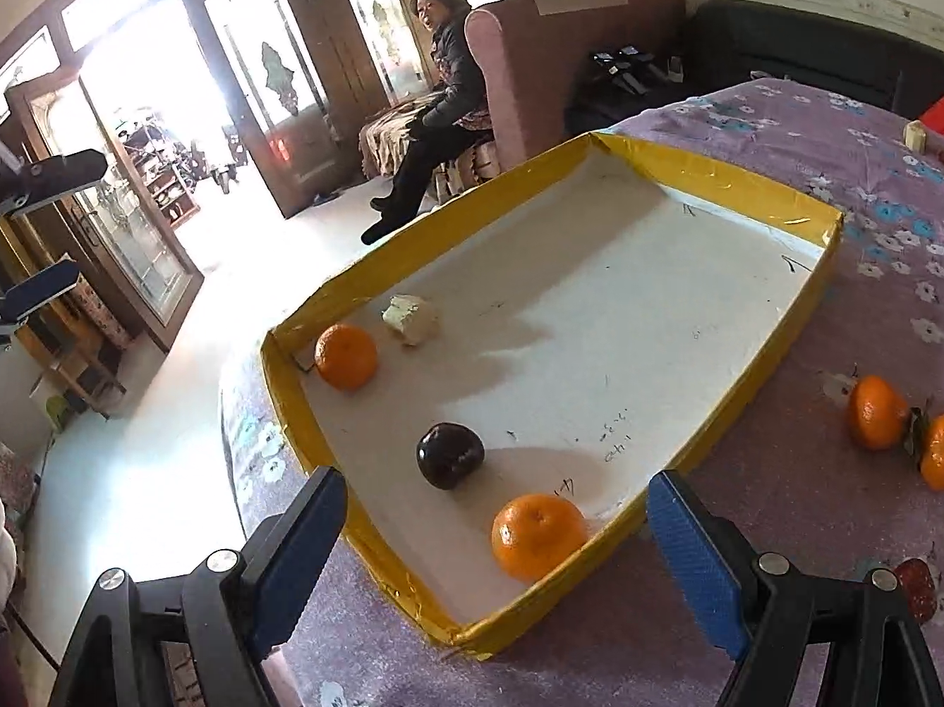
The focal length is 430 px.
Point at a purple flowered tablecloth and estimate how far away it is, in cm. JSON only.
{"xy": [632, 649], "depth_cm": 12.6}
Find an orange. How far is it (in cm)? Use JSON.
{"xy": [538, 536], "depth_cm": 13.8}
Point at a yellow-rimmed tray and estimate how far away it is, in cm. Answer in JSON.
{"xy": [736, 173], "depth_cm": 25.0}
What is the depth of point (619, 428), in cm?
19.1
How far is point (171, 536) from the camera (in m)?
1.08
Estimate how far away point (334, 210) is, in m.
2.49
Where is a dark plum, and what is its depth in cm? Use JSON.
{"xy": [450, 455], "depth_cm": 18.0}
